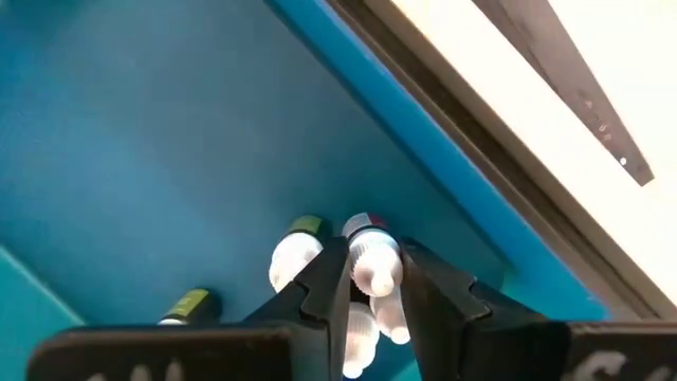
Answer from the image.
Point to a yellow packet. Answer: No yellow packet in view
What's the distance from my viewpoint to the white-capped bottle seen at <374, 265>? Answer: About 9 centimeters
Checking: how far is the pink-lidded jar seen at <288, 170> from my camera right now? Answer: Not in this picture
